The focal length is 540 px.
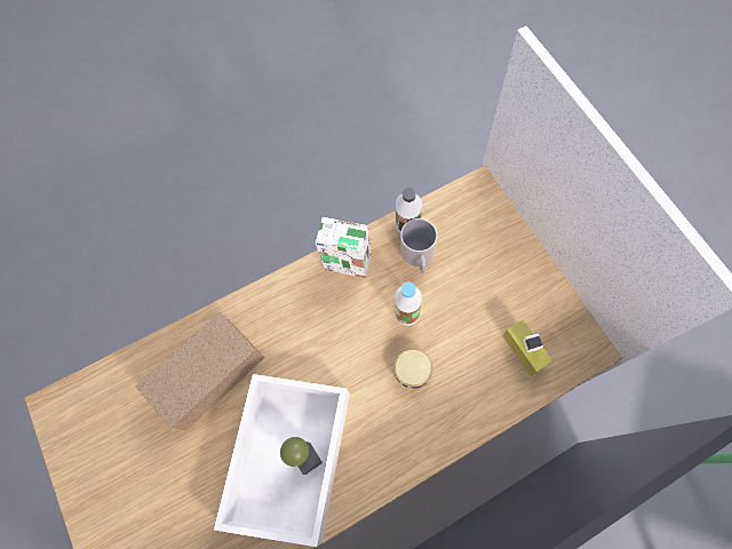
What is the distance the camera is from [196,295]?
2.09 meters

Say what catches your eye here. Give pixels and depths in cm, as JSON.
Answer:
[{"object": "block", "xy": [519, 349], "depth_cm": 115.8}, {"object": "ball", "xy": [294, 451], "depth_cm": 106.1}, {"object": "box", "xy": [199, 373], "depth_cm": 115.0}]

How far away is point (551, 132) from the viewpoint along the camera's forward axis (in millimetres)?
1021

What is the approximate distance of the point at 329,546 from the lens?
1.76 m

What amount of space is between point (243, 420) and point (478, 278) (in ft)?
2.01

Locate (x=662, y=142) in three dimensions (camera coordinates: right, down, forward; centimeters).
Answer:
(126.4, -56.4, 220.2)

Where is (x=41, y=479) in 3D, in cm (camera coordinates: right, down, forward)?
(-107.8, 68.5, 189.1)

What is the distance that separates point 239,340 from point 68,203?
149.0cm

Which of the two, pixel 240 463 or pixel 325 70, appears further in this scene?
pixel 325 70

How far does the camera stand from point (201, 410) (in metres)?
1.18

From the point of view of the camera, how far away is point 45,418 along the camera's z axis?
1225mm

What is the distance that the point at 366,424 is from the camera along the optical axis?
1.17m

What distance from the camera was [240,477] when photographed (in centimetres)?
113.4

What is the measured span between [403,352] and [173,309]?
1.19 meters

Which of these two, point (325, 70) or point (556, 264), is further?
point (325, 70)

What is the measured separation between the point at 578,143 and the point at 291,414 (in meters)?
0.81

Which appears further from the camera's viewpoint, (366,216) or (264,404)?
(366,216)

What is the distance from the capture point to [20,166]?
7.656 feet
